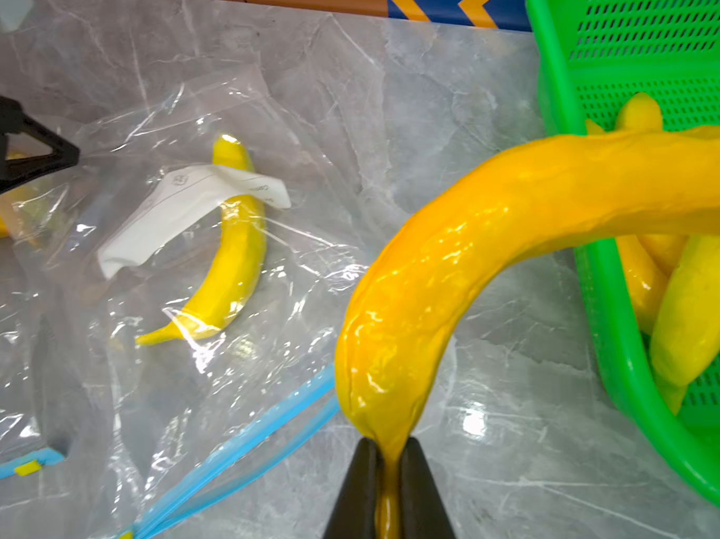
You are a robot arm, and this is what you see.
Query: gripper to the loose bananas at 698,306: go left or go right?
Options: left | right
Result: right
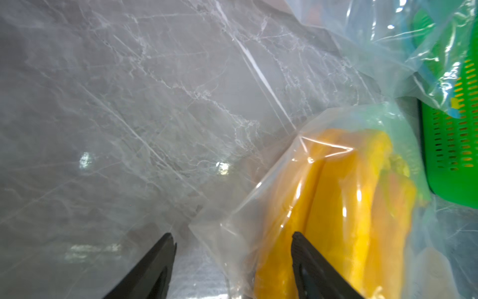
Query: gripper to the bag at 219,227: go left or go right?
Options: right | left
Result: left
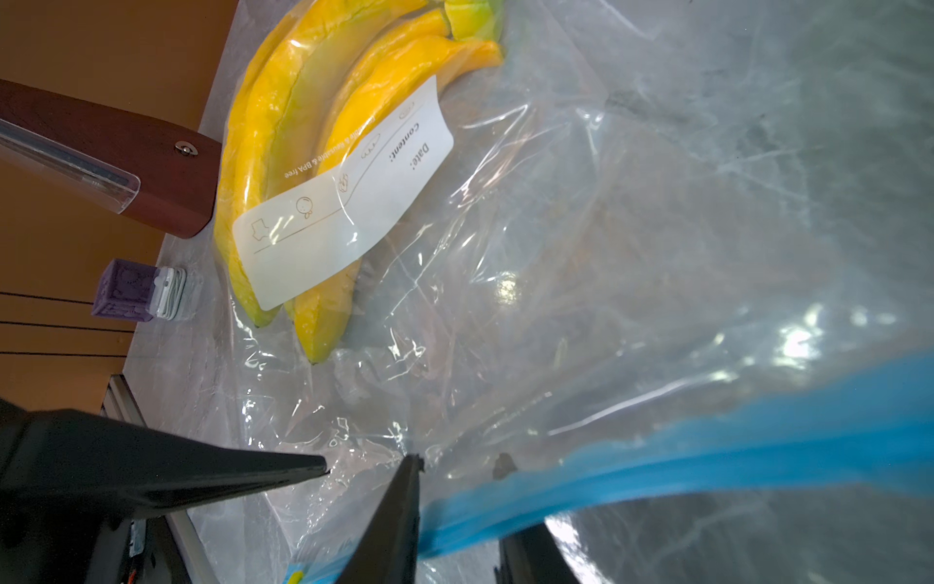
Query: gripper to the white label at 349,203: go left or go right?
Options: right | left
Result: left
